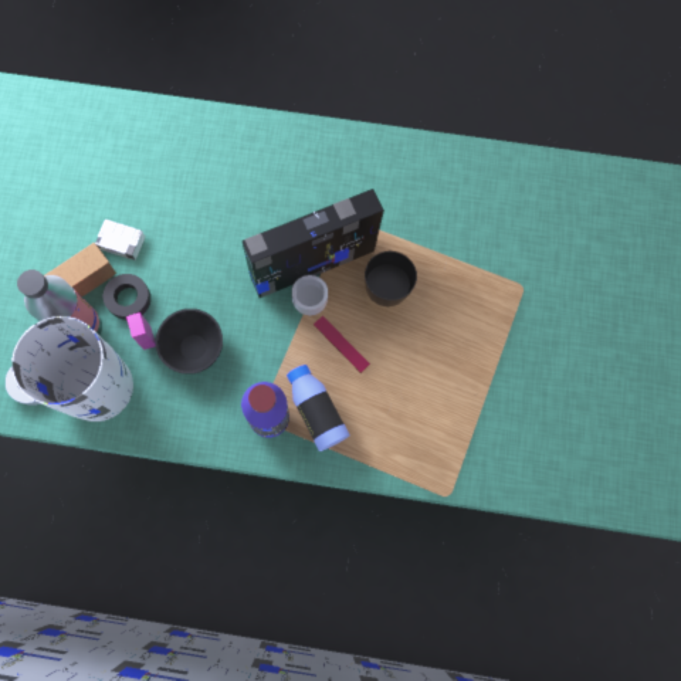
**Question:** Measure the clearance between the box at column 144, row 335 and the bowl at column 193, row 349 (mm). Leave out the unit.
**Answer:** 7

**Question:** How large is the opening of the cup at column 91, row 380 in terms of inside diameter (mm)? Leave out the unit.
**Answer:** 97

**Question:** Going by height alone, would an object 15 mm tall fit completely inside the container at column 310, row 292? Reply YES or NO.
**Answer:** YES

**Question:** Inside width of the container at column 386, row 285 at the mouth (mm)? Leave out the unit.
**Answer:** 67

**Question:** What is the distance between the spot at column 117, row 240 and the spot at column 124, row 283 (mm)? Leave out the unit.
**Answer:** 63

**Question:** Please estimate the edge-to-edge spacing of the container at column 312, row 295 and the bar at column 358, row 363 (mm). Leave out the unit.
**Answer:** 7

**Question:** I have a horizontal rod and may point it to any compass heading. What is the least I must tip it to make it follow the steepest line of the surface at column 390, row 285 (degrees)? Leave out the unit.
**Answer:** 0

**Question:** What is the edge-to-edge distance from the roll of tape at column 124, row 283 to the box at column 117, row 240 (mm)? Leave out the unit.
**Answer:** 26

